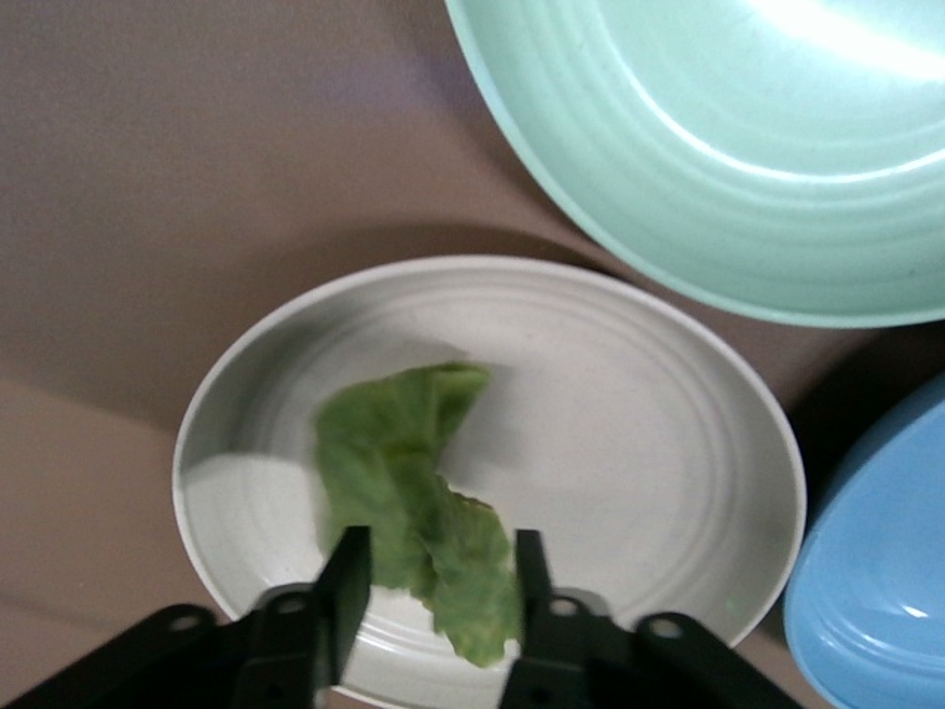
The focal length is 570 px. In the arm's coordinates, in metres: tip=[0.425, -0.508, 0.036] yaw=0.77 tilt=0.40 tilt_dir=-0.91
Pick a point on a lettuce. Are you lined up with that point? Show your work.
Lettuce: at (420, 510)
Going straight down, the gripper lands at: (443, 556)
Error right in the image ~ -0.007 m
Error up in the image ~ 0.015 m
Image right, in the arm's axes = (cos(yaw), sin(yaw)) = (cos(0.77), sin(0.77)) = (0.718, 0.696)
Image up, in the arm's axes = (-sin(yaw), cos(yaw)) = (-0.696, 0.718)
Move = error right * image right + error up * image up = -0.007 * (0.718, 0.696) + 0.015 * (-0.696, 0.718) = (-0.015, 0.006) m
New position = tip + move = (0.425, -0.508) + (-0.015, 0.006) = (0.410, -0.502) m
Distance to move = sqrt((-0.015)**2 + 0.006**2) = 0.016 m
Lined up (within 0.02 m)? 0.016 < 0.02, so yes
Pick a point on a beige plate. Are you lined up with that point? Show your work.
Beige plate: at (650, 429)
Going straight down, the gripper lands at: (443, 556)
Error right in the image ~ 0.062 m
Error up in the image ~ 0.030 m
Image right, in the arm's axes = (cos(yaw), sin(yaw)) = (cos(0.77), sin(0.77)) = (0.718, 0.696)
Image up, in the arm's axes = (-sin(yaw), cos(yaw)) = (-0.696, 0.718)
Move = error right * image right + error up * image up = 0.062 * (0.718, 0.696) + 0.030 * (-0.696, 0.718) = (0.024, 0.065) m
New position = tip + move = (0.425, -0.508) + (0.024, 0.065) = (0.449, -0.443) m
Distance to move = sqrt(0.024**2 + 0.065**2) = 0.069 m
Lined up (within 0.02 m)? 0.069 >= 0.02, so no
